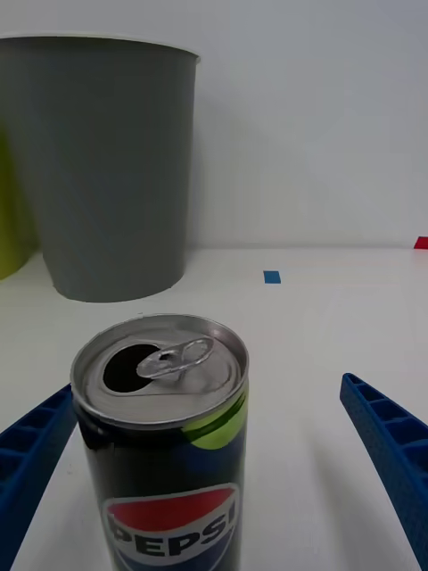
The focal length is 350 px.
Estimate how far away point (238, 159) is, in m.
0.468
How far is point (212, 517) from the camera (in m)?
0.104
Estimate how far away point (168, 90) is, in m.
0.300
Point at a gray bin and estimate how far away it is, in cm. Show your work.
Position in the image: (102, 155)
Endpoints: (82, 300), (99, 38)
Size in pixels = sqrt((99 - 82)**2 + (300 - 38)**2) = 263 px
Actual size ~ 23.0 cm
Depth = focal length * actual size / size in pixels = 350 * 23.0 / 263 = 30.6 cm
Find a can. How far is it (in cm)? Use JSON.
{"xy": [162, 425], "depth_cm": 8.5}
